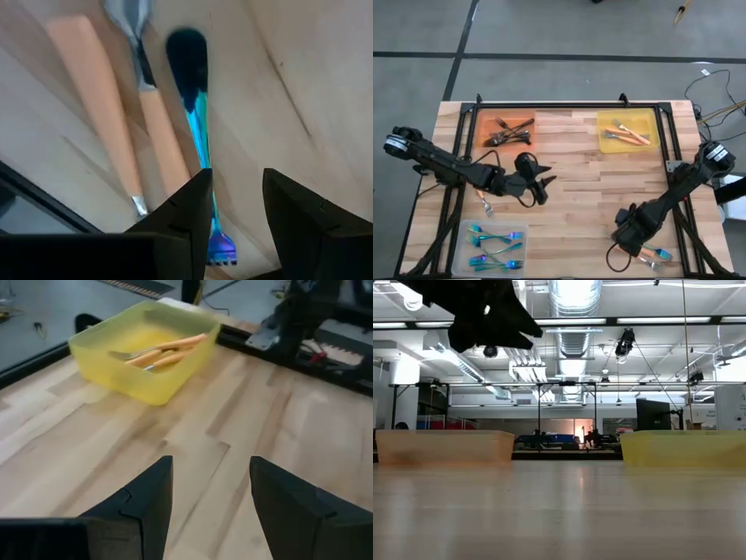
My fingers reach the shiny blue-teal fork located at column 195, row 124 once I move 24 millimeters left, 14 millimeters up and 39 millimeters forward.
